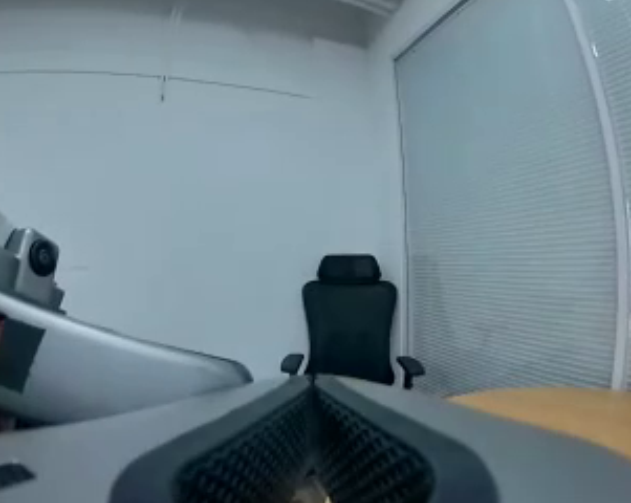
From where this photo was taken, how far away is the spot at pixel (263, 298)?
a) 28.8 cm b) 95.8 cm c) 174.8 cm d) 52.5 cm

c) 174.8 cm

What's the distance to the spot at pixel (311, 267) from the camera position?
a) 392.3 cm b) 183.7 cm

b) 183.7 cm

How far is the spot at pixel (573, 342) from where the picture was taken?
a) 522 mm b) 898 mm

b) 898 mm

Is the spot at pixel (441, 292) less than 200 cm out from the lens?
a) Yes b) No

a) Yes

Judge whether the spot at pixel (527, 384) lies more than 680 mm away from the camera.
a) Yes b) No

a) Yes

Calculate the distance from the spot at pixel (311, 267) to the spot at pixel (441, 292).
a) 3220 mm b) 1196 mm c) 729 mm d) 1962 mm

c) 729 mm

